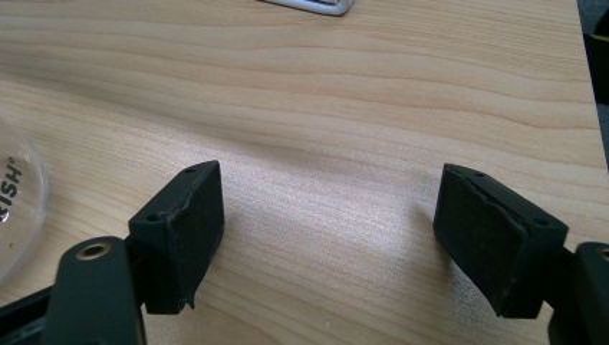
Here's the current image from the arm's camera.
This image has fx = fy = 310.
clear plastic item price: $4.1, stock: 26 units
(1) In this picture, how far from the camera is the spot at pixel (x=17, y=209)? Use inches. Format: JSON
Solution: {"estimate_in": 3.8}
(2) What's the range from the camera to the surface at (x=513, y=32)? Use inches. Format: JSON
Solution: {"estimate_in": 6.1}
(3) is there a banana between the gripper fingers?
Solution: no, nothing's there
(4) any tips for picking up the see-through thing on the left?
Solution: grip its edge gently
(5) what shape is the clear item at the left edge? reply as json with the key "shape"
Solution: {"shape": "round"}
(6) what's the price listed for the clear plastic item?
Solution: the clear plastic item is listed at $4.1.
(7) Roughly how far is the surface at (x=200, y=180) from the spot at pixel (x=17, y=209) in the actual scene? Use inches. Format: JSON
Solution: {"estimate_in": 2.6}
